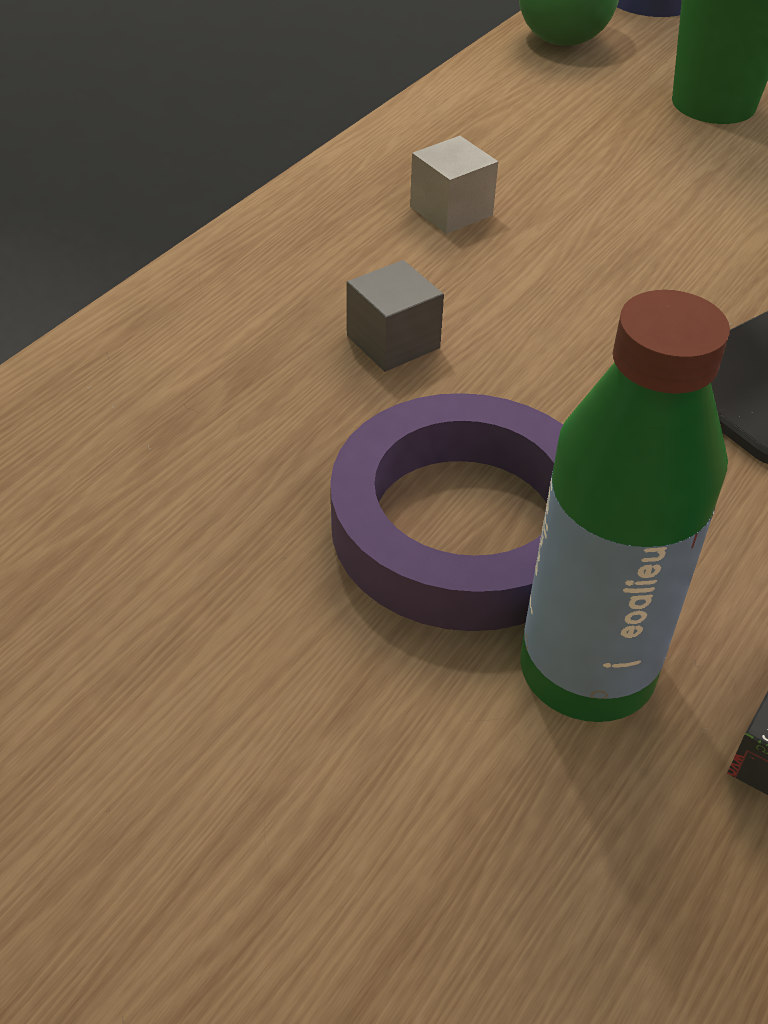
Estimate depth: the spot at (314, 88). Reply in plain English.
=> The spot at (314, 88) sits about 217.9 centimetres away.
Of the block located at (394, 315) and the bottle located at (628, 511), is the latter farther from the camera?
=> No
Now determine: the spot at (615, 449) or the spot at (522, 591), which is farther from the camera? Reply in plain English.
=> The spot at (522, 591).
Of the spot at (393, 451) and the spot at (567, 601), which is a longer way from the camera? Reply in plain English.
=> The spot at (393, 451), I'd say.
